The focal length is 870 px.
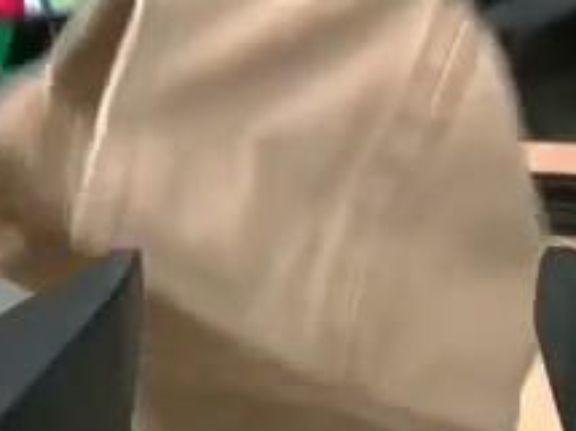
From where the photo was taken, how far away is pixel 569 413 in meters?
0.100

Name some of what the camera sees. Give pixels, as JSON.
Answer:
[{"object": "held hat", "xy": [293, 196]}]

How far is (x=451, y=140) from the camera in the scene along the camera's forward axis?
0.551ft

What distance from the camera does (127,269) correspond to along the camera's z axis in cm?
10.1

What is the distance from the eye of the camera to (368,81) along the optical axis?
167mm

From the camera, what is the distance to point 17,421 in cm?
6.7

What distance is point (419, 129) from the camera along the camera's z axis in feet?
0.548

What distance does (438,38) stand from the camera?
6.60 inches

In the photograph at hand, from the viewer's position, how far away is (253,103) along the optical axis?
16.5 cm
